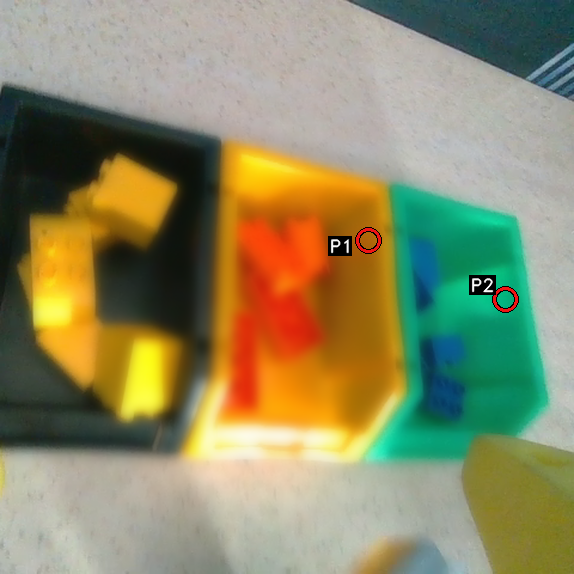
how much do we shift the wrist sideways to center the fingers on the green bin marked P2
right by 0.203 m
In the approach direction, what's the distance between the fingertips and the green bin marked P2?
0.238 m
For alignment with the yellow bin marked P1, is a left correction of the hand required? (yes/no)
no
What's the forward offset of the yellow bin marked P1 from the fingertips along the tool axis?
0.224 m
